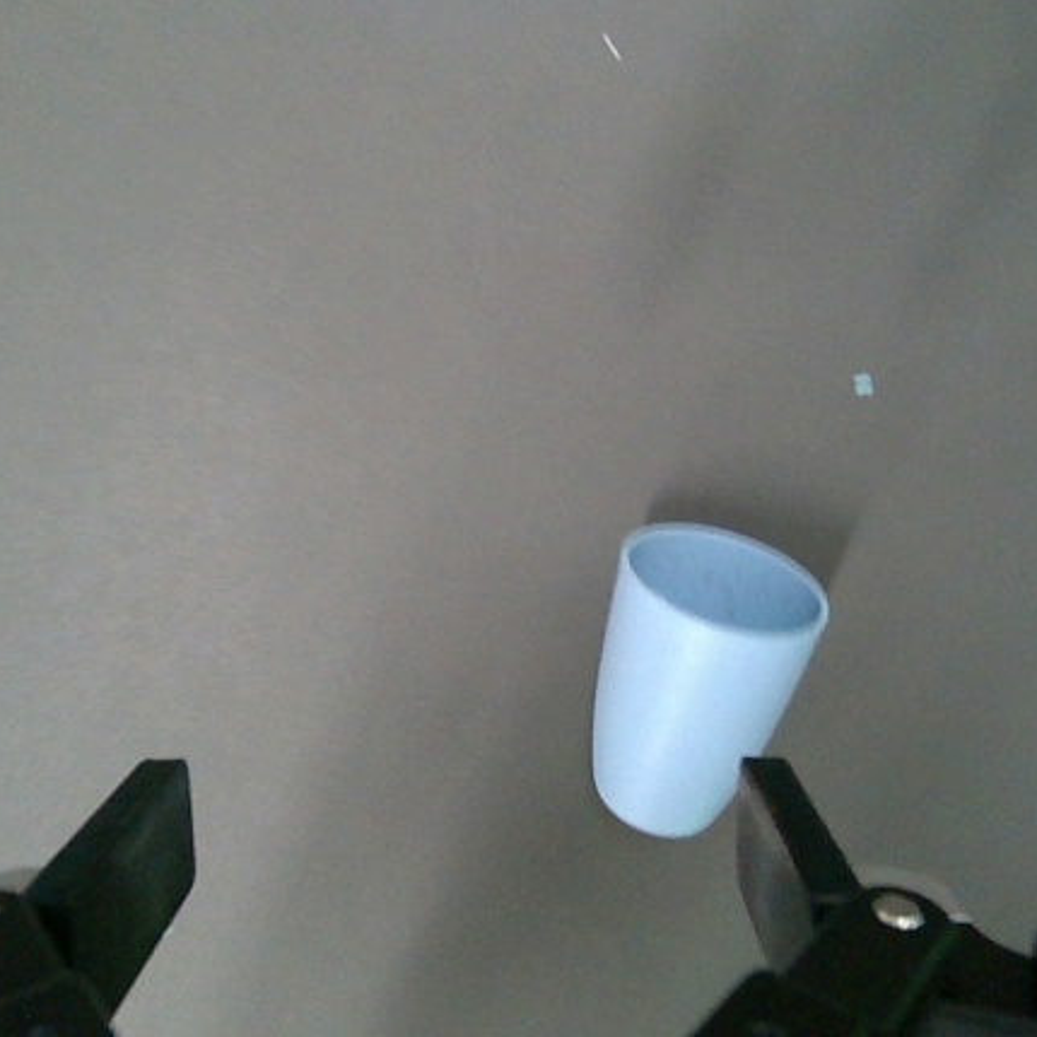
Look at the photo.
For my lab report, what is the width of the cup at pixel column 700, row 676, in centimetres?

In reality, the cup at pixel column 700, row 676 is 6.7 centimetres wide.

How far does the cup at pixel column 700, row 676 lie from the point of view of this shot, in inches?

The estimated depth of the cup at pixel column 700, row 676 from the camera is 12.3 inches.

